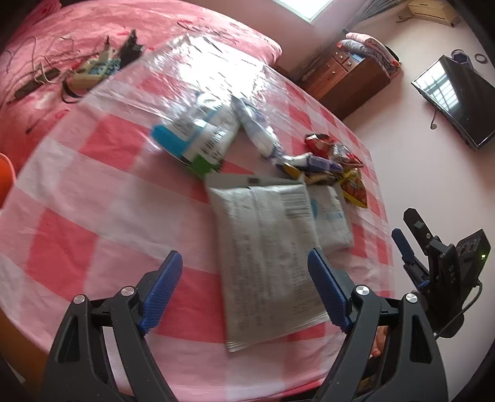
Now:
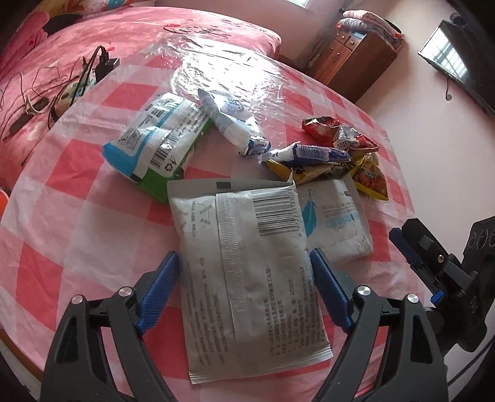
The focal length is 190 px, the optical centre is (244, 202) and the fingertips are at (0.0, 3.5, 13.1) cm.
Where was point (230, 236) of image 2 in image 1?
[266, 218]
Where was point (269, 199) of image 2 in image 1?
[290, 193]
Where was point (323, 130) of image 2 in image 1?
[321, 145]
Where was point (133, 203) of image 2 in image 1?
[176, 181]
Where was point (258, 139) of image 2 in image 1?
[278, 146]
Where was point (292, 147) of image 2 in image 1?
[306, 156]
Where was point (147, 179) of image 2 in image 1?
[195, 163]
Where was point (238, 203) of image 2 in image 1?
[269, 194]
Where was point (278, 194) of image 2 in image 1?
[295, 189]
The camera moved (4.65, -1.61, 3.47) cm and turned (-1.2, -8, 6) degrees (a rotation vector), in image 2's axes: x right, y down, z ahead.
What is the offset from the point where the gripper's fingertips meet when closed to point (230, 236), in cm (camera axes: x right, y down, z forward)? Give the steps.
Same point in image 1: (266, 218)
Lens distortion: small
Corrected for the turn = (266, 218) rotated by (1.2, 8, -6) degrees = (295, 211)
Shift in x = 295 − 230 = 65 px
Pixels from centre = 295 − 244 = 51 px
Depth = (focal length × move right − pixels from centre × move ahead) / shift = (190 × 4.65 − 51 × 3.47) / 65 = (883.5 − 176.97) / 65 = 706.53 / 65 = 10.9 cm
Right of the camera = (x − centre x) × depth / focal length = (230 − 244) × 10.9 / 190 = -0.8 cm
Down from the camera = (y − centre y) × depth / focal length = (236 − 202) × 10.9 / 190 = 2.0 cm
Offset = (right, down, depth) − fingertips = (-0.8, 2.0, 10.9) − (0.0, 3.5, 13.1) = (-0.8, -1.5, -2.2) cm
Would the fingertips close on that exact spot? no
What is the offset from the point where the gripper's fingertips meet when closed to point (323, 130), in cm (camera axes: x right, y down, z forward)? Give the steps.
Same point in image 1: (321, 145)
Lens distortion: noticeable, but triangulation still works here
Corrected for the turn = (321, 145) rotated by (1.2, 8, -6) degrees = (347, 127)
Shift in x = 347 − 323 = 24 px
Pixels from centre = 347 − 244 = 103 px
Depth = (focal length × move right − pixels from centre × move ahead) / shift = (190 × 4.65 − 103 × 3.47) / 24 = (883.5 − 357.41) / 24 = 526.09 / 24 = 21.9 cm
Right of the camera ≈ 10.3 cm
Down from the camera ≈ -9.4 cm
Offset = (right, down, depth) − fingertips = (10.3, -9.4, 21.9) − (0.0, 3.5, 13.1) = (10.3, -12.9, 8.8) cm
Would the fingertips close on that exact spot? no
